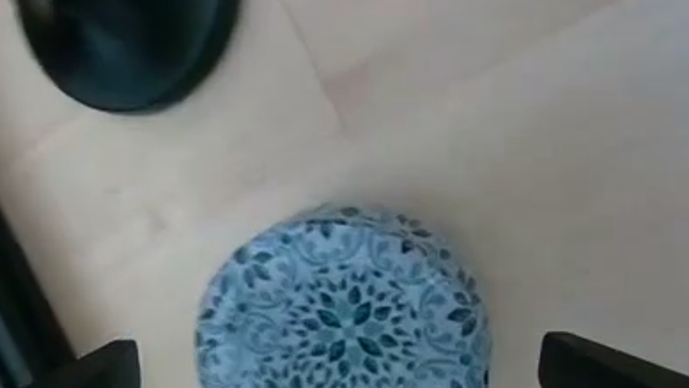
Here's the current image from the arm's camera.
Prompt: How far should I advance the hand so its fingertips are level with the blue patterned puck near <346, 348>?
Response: 1.2 centimetres.

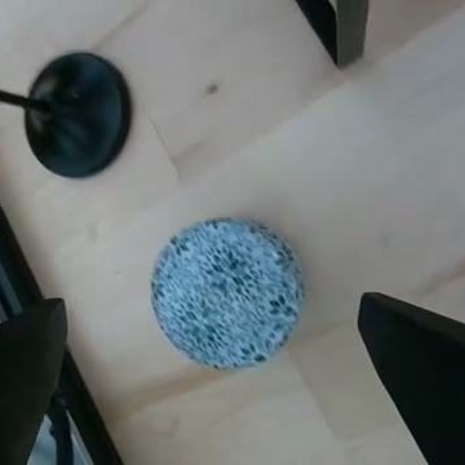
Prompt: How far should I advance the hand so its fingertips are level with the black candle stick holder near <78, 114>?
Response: 15.0 centimetres.

